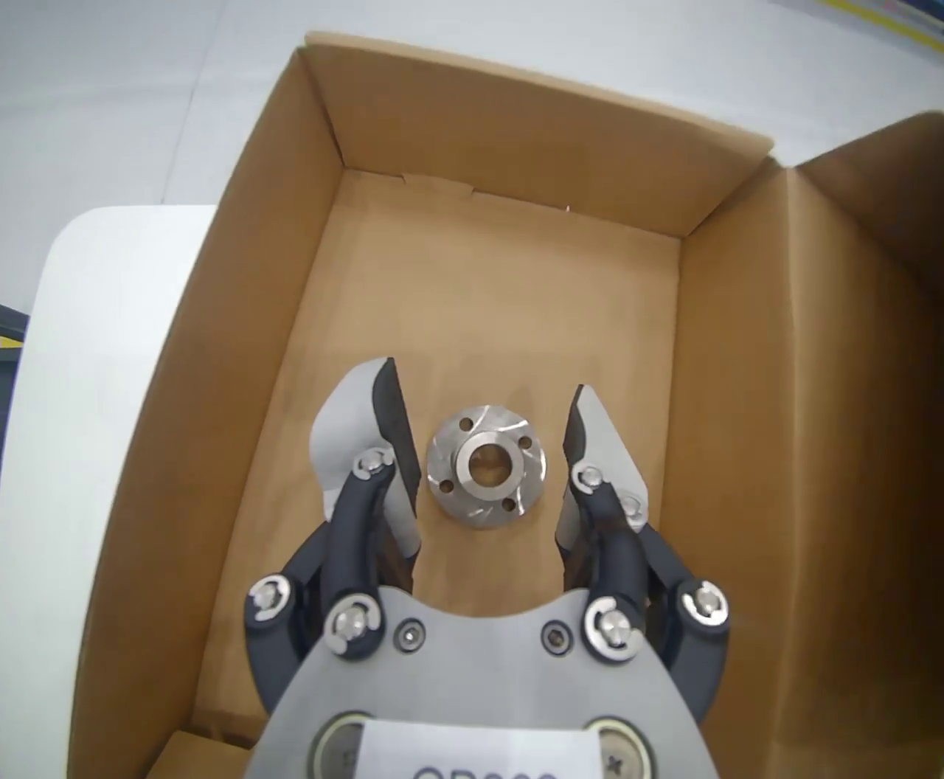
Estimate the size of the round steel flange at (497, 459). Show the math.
Actual size ≈ 5.6 cm
Edges: (433, 494), (536, 438)
Apparent size = √((536 − 433)² + (494 − 438)²) = 117 px
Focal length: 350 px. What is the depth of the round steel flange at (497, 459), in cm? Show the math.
Distance from the camera = focal length × actual size / apparent size = 350 × 5.6 / 117 = 16.8 cm
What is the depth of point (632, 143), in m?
0.15
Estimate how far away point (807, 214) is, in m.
0.14
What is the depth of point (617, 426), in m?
0.18
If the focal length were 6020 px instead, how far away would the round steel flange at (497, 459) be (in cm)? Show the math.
Distance from the camera = focal length × actual size / apparent size = 6020 × 5.6 / 117 = 288.1 cm
